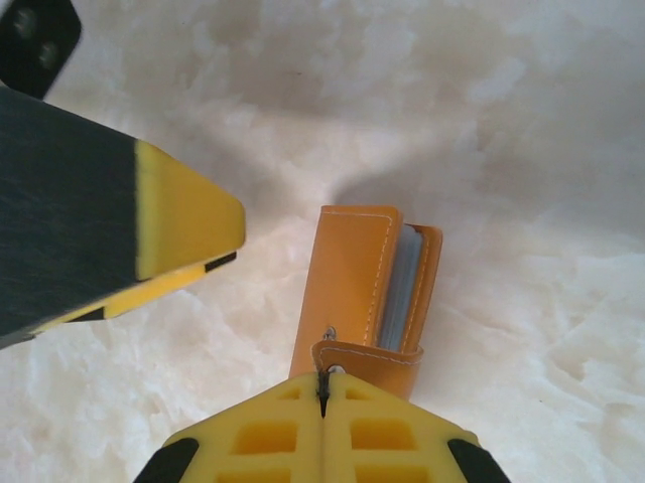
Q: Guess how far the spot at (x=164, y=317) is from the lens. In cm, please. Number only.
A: 24.5
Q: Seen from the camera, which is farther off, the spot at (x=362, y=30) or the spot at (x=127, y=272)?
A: spot at (x=362, y=30)
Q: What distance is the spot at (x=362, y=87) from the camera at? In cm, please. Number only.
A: 19.8
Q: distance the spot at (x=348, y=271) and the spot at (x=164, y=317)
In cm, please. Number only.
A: 14.3
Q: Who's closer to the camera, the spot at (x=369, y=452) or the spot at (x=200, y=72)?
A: spot at (x=369, y=452)
